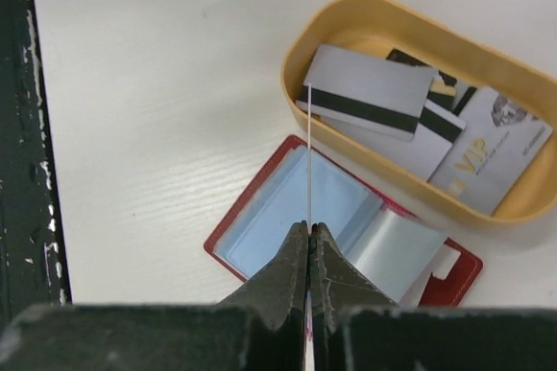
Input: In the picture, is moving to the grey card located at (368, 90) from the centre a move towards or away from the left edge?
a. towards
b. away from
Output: b
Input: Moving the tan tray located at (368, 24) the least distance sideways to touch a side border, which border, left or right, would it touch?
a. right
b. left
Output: a
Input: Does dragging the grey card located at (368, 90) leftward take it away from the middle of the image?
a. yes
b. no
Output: b
